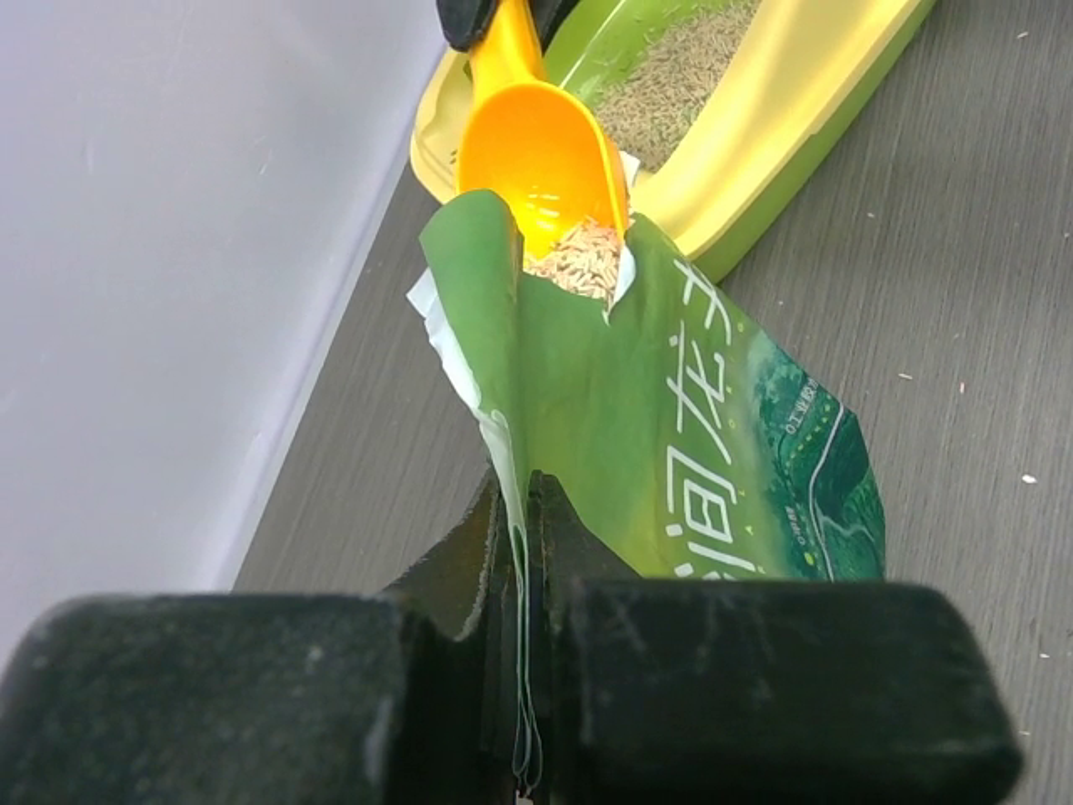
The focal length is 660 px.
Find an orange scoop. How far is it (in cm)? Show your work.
Location: (533, 146)
Endpoints: (456, 180), (583, 104)
Size in the image = √((583 - 456)² + (180 - 104)²) = 148 px
True size ≈ 5.4 cm
Distance from the camera = focal length × true size / size in the image = 660 × 5.4 / 148 = 24.1 cm
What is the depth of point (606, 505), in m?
0.17
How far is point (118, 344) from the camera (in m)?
0.48
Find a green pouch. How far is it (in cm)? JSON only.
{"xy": [694, 448], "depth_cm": 20.0}
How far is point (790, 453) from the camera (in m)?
0.24
